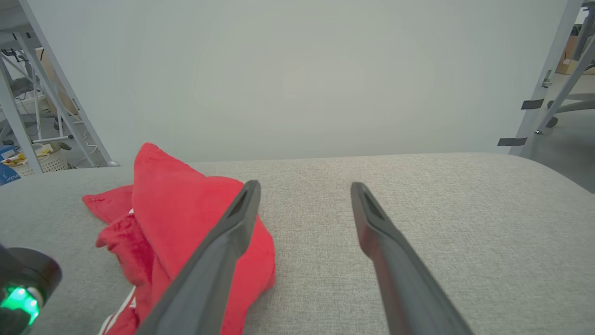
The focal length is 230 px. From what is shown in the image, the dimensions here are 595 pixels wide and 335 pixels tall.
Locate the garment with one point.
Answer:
[176, 205]

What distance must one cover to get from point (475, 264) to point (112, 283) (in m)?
0.333

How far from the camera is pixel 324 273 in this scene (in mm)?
201

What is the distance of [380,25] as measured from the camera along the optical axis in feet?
1.490

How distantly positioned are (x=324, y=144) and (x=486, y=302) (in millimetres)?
479

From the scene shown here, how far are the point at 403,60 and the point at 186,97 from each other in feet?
1.741

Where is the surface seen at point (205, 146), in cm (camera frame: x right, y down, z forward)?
(-26.8, -5.8, 67.2)

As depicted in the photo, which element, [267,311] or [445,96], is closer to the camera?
[267,311]

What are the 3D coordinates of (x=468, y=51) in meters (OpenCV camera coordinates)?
(0.354, -0.237, 0.457)

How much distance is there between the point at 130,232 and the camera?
191mm

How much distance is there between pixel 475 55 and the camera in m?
0.458

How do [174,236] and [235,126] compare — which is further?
[235,126]

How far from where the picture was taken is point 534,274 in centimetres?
18.5

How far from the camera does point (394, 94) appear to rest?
52.3 cm

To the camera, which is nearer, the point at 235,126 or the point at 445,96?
the point at 445,96

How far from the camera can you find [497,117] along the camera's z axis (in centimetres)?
52.1

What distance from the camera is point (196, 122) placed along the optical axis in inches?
24.91

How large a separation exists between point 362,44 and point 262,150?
36.2 cm
